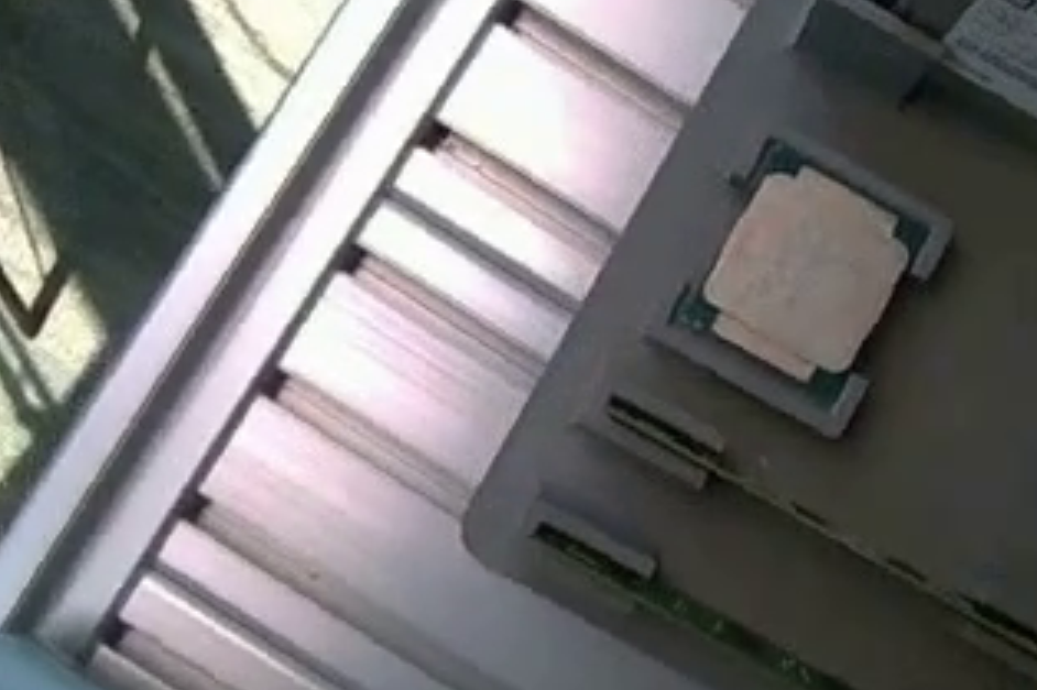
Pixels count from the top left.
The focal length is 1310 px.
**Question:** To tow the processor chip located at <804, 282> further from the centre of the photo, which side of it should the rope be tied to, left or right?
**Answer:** right

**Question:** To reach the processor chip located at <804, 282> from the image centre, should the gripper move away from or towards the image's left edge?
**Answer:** away from

